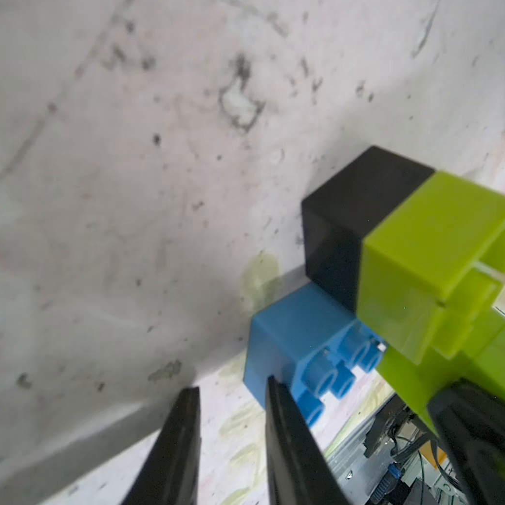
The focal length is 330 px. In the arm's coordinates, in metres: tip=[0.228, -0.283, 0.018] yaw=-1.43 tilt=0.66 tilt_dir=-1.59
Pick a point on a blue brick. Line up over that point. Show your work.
Blue brick: at (309, 340)
Spot straight below the gripper: (216, 382)
Error right in the image ≈ 0.020 m
Error up in the image ≈ 0.019 m
Image right, in the arm's axes = (cos(yaw), sin(yaw)) = (cos(-1.43), sin(-1.43)) = (0.140, -0.990)
Image up, in the arm's axes = (-sin(yaw), cos(yaw)) = (0.990, 0.140)
Move = error right · image right + error up · image up = 0.020 · (0.140, -0.990) + 0.019 · (0.990, 0.140) = (0.022, -0.017) m
Target = tip + move = (0.228, -0.283) + (0.022, -0.017) = (0.250, -0.300) m
Distance to move = √(0.022² + (-0.017)²) = 0.028 m
Lined up before moving (within 0.02 m)? 0.028 ≥ 0.02, so no
